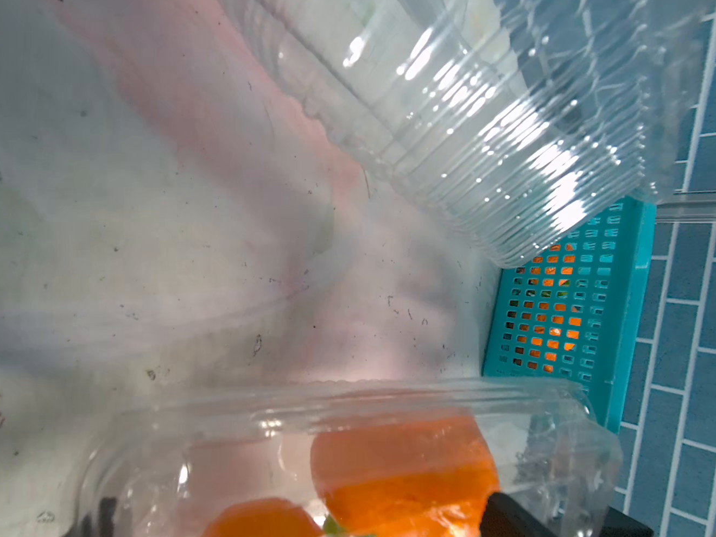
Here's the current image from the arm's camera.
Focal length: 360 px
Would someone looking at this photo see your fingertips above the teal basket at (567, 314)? no
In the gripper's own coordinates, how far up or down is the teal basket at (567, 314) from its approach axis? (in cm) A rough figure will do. down: 7
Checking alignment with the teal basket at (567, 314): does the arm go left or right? right
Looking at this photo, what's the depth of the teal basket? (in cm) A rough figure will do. 32
